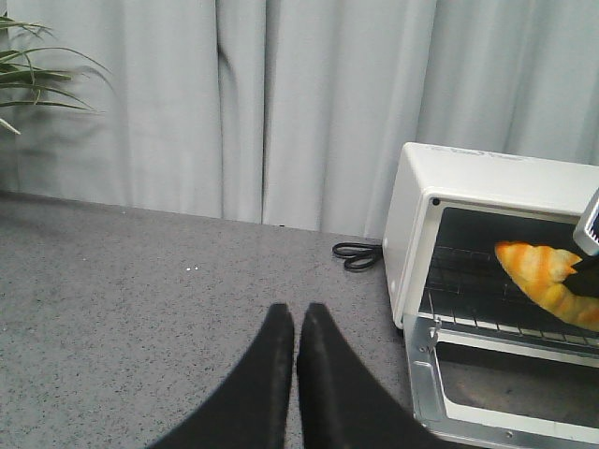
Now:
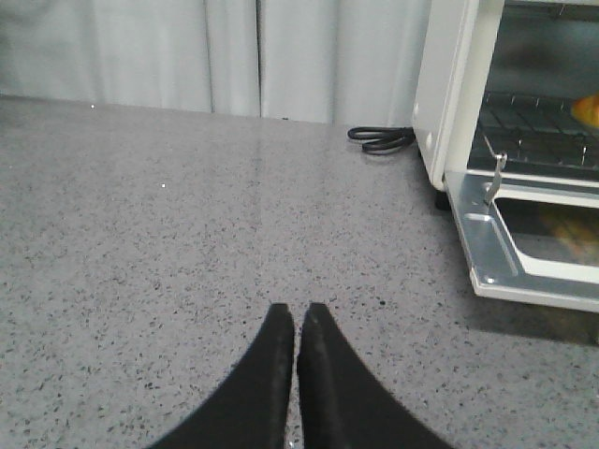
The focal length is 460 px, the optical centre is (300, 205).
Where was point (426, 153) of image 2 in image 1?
[391, 293]
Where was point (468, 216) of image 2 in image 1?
[415, 363]
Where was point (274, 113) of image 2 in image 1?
[273, 221]
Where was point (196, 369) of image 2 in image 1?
out of view
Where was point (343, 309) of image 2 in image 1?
hidden
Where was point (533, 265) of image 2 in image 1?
[453, 409]
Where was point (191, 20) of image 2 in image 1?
[210, 149]
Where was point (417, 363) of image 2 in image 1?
out of view
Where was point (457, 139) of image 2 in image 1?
[412, 294]
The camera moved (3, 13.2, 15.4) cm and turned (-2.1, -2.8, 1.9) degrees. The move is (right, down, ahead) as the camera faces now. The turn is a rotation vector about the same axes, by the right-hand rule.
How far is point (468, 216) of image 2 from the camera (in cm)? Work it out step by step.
Same point in image 1: (415, 363)
Lens distortion: small
Corrected for the turn = (415, 363) rotated by (2.1, 2.8, -1.9) degrees = (443, 342)
Parallax in y = 342 − 216 = 126 px
Pixels from centre = 342 − 205 = 137 px
Depth = (focal length × move down − pixels from centre × move ahead) / parallax = (460 × 13.2 − 137 × 15.4) / 126 = (6072 − 2109.8) / 126 = 3962.2 / 126 = 31.4 cm
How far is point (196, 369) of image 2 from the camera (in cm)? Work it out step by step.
Same point in image 1: out of view, so can't triangulate
Depth ≈ 23.3 cm
